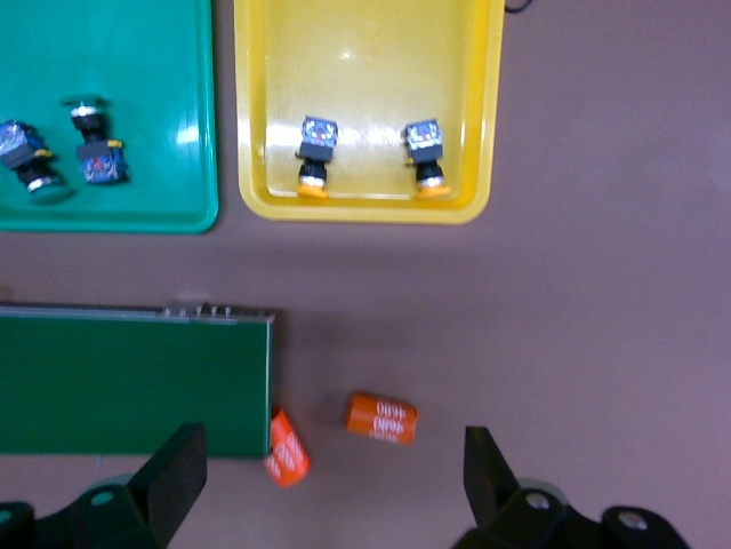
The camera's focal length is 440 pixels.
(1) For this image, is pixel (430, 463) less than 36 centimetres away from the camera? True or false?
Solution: False
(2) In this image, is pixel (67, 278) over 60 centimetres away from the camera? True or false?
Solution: False
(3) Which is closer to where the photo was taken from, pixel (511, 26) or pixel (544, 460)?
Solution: Pixel (511, 26)
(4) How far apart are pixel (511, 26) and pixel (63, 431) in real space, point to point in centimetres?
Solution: 63.1 centimetres
